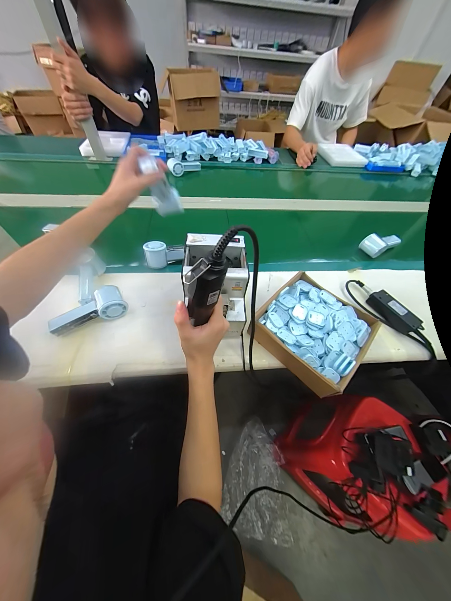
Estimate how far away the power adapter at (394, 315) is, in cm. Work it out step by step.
Edges: (370, 294), (415, 331)
True size ≈ 14.5 cm
Apparent size = √((415 - 370)² + (331 - 294)²) = 58 px
Focal length ≈ 200 px
Distance from the camera = focal length · true size / apparent size = 200 · 14.5 / 58 = 50.0 cm
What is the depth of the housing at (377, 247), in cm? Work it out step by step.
Edges: (364, 253), (395, 235)
True size ≈ 11.6 cm
Apparent size = √((395 - 364)² + (253 - 235)²) = 36 px
Distance from the camera = focal length · true size / apparent size = 200 · 11.6 / 36 = 64.4 cm
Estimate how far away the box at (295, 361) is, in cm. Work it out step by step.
Edges: (264, 303), (359, 365)
True size ≈ 25.3 cm
Apparent size = √((359 - 264)² + (365 - 303)²) = 113 px
Distance from the camera = focal length · true size / apparent size = 200 · 25.3 / 113 = 44.8 cm
